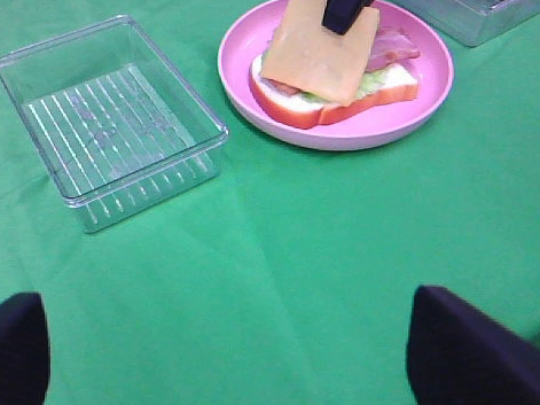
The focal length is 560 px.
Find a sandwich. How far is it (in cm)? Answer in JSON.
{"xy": [315, 76], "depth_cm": 49.4}
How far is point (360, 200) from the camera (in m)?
0.449
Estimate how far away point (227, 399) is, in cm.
35.2
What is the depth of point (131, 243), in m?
0.428
